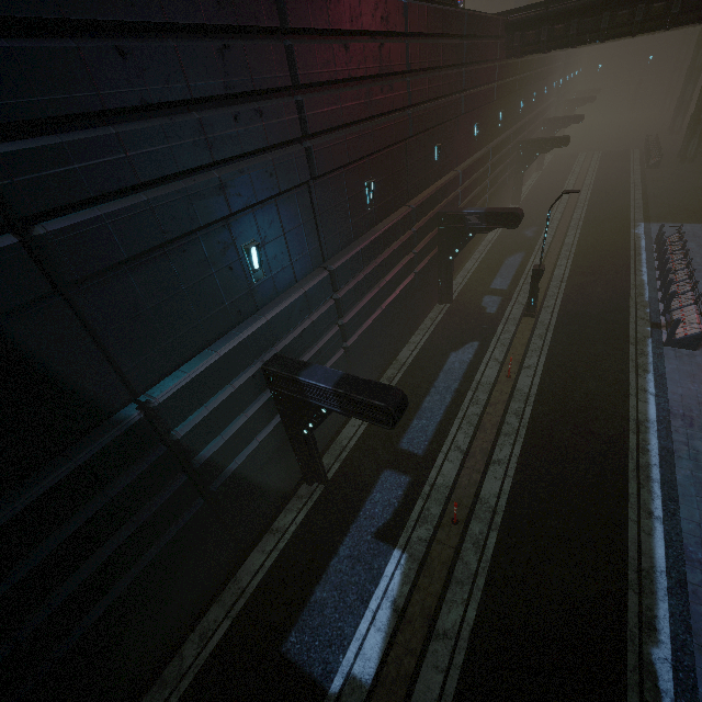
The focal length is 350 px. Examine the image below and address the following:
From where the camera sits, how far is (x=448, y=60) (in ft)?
45.8

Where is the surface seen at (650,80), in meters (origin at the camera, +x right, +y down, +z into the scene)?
(47.94, -43.21, 56.09)

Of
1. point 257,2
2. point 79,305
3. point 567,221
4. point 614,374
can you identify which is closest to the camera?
point 79,305

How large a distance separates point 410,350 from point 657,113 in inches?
2846

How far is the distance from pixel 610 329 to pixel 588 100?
48.4 m

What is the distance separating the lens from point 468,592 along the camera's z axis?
8.36 meters

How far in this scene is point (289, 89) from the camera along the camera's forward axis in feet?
25.0

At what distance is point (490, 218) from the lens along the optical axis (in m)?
15.3

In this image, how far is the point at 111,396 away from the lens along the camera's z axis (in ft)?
19.6

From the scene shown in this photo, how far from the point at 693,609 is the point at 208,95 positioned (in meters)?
14.1

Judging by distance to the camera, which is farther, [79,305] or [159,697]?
[159,697]

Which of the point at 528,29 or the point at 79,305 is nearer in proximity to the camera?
the point at 79,305

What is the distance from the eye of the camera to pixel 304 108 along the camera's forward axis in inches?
316

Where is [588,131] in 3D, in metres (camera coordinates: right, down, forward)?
(35.92, -33.27, 53.09)

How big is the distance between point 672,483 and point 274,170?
13.2 m

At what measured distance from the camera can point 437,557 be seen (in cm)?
905

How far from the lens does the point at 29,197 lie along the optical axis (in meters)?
4.43

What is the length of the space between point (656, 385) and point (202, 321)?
49.3ft

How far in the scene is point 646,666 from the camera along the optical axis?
6.95 metres

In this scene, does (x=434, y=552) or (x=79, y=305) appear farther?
(x=434, y=552)

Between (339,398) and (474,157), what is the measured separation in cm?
1880

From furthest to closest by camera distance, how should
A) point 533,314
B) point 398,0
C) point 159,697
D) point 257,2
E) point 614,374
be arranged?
point 533,314, point 614,374, point 398,0, point 159,697, point 257,2

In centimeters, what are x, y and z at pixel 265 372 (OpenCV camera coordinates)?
(-209, 53, 862)
